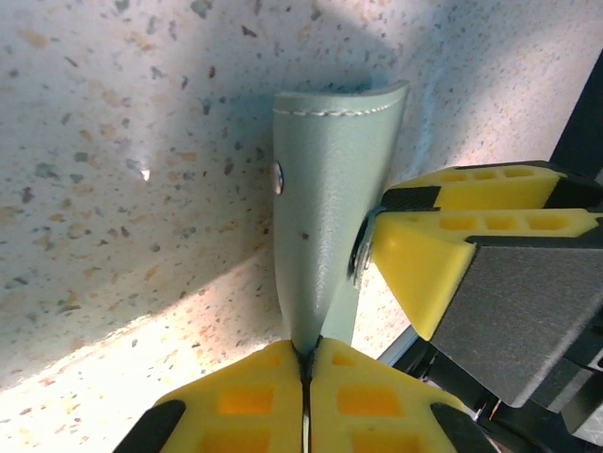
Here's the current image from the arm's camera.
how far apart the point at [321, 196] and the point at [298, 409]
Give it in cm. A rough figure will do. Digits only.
4
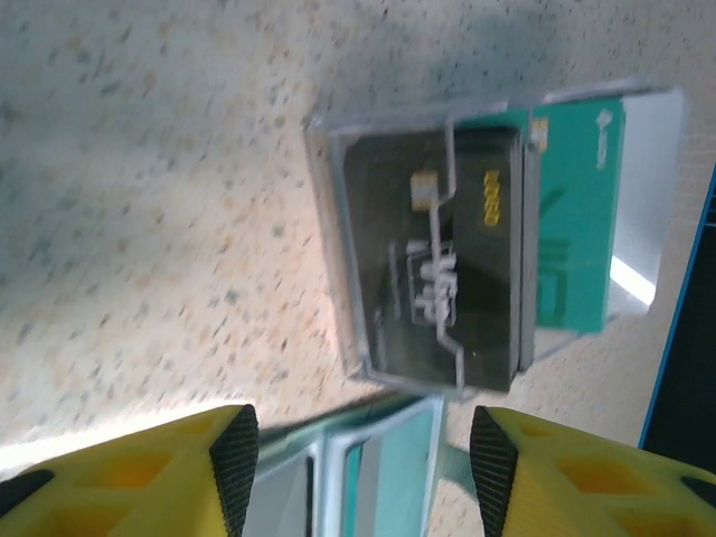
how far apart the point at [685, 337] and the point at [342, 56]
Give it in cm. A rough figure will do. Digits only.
65
